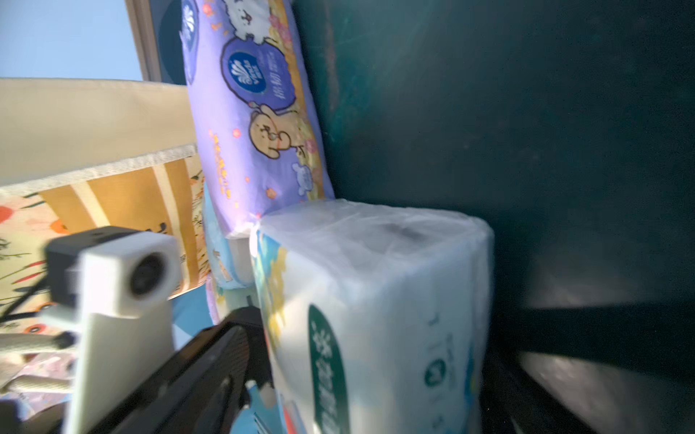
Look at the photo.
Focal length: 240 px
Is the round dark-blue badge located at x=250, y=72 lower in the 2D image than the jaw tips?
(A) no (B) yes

(A) no

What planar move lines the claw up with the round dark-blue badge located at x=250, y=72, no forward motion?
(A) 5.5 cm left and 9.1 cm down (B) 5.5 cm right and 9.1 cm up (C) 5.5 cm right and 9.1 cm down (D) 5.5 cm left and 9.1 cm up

(D) 5.5 cm left and 9.1 cm up

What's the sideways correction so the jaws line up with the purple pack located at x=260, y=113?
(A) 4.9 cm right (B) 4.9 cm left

(B) 4.9 cm left

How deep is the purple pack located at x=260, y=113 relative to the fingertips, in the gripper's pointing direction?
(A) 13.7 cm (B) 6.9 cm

(B) 6.9 cm

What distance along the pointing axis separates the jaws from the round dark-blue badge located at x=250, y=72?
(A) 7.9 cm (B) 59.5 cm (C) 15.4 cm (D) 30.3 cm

(A) 7.9 cm

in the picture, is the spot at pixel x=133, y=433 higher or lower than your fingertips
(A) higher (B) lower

(B) lower

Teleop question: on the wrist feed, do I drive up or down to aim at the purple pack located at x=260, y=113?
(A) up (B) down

(A) up

